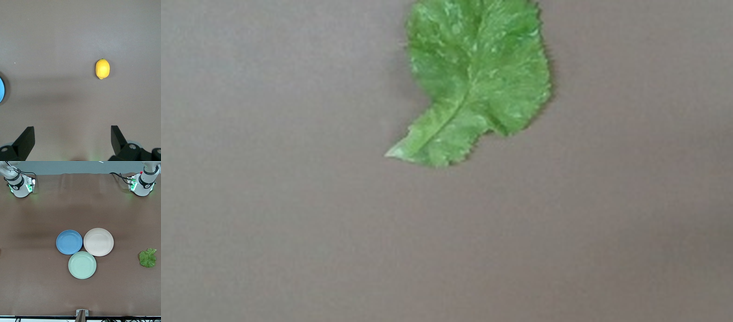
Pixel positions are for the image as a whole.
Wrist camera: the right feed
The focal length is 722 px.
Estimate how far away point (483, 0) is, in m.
0.59
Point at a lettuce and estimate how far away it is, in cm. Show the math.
Location: (475, 73)
Edge pixels: (410, 68), (551, 89)
Size in pixels = √((551 - 410)² + (89 - 68)²) = 143 px
True size ≈ 11.8 cm
Distance = focal length · true size / size in pixels = 722 · 11.8 / 143 = 59.6 cm
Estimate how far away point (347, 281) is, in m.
0.63
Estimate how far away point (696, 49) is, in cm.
60.3
